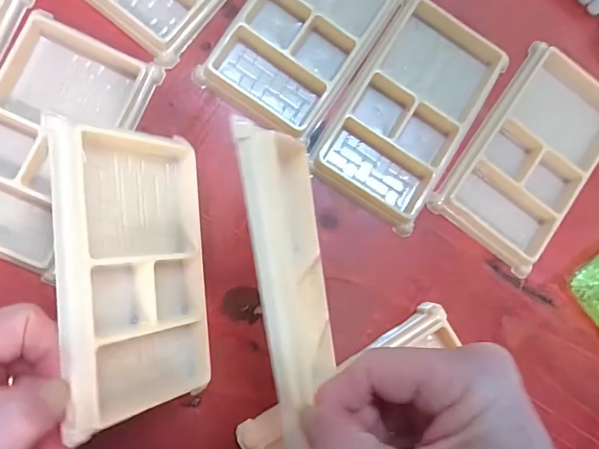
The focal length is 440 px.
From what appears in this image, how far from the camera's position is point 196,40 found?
0.270 m

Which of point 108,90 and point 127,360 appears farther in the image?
point 108,90

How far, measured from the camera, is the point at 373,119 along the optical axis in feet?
0.923

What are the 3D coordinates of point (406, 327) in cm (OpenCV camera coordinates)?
(6.3, 6.1, 25.9)

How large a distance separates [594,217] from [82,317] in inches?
12.26

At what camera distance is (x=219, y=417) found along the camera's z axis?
0.245 meters

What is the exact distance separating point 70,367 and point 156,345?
47 millimetres

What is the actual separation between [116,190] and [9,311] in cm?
6.9

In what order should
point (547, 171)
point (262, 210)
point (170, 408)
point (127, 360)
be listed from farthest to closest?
point (547, 171)
point (170, 408)
point (127, 360)
point (262, 210)

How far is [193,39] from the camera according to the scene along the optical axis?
0.883 ft

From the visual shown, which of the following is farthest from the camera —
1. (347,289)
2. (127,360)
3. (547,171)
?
(547,171)

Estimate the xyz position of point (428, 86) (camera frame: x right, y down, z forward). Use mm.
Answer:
(83, -89, 292)

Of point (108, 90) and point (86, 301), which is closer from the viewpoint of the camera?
point (86, 301)

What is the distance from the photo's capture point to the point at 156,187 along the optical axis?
0.739ft

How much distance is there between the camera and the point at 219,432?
9.60 inches

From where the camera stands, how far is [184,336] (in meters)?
0.223

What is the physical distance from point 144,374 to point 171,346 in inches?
0.75

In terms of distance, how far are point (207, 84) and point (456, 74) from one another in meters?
0.161

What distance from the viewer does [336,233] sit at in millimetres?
270

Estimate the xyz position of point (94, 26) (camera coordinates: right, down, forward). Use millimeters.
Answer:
(-123, -118, 262)

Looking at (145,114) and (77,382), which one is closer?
(77,382)

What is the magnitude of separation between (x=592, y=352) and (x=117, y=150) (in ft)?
1.034

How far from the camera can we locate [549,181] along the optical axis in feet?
0.996
